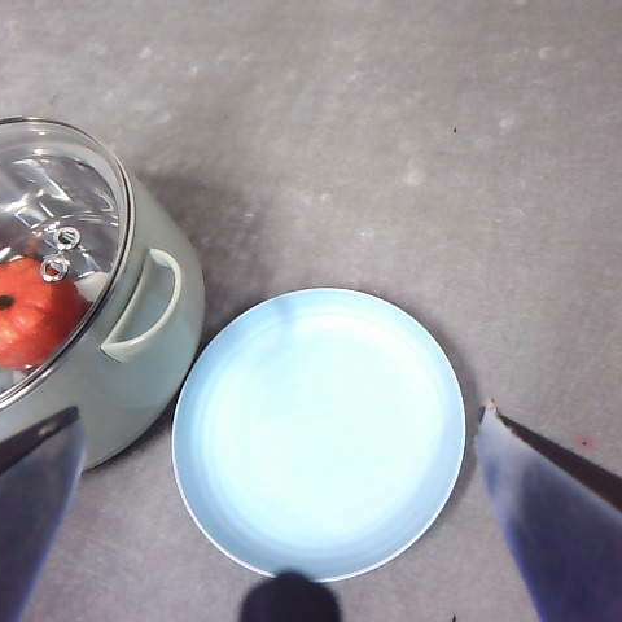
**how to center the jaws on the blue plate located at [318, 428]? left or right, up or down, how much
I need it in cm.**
2.7 right and 15.4 down

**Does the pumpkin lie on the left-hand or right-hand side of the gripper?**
left

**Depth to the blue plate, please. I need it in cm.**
41.0

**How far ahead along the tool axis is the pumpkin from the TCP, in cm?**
25.3

